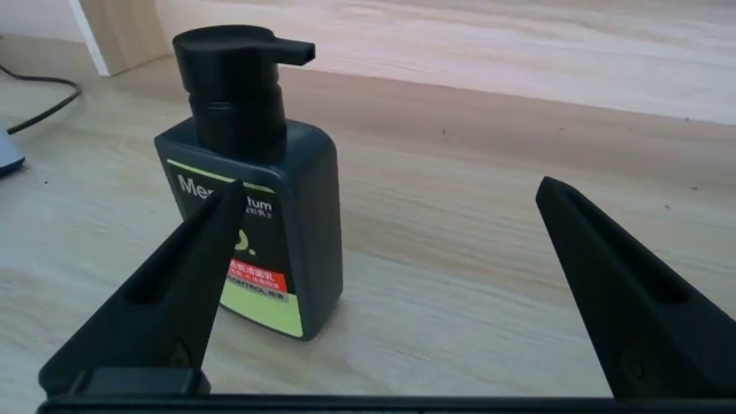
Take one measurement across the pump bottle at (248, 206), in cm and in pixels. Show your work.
Real size ~ 13.5 cm
Edges: (239, 26), (255, 322)
Apparent size = sqrt((255 - 239)**2 + (322 - 26)**2) = 296 px
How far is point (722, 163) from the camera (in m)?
0.31
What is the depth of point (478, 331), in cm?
18.9
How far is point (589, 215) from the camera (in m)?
0.10
